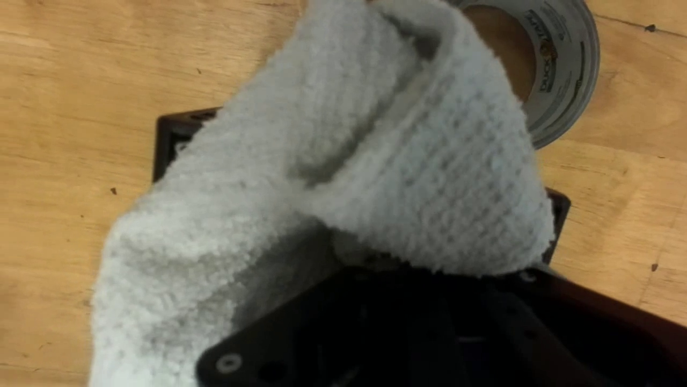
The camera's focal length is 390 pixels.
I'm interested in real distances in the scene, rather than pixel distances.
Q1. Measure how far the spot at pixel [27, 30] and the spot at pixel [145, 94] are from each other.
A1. 2.8 inches

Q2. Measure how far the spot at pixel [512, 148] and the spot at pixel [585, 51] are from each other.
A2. 5.5 inches

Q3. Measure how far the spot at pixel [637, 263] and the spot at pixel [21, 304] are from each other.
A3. 17.2 inches

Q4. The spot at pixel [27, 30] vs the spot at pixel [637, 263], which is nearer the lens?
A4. The spot at pixel [27, 30]

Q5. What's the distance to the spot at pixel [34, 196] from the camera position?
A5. 9.8 inches

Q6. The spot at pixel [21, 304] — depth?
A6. 10.6 inches

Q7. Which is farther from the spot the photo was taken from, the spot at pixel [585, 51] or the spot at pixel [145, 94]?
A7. The spot at pixel [145, 94]

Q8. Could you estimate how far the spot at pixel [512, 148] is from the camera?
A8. 4.0 inches

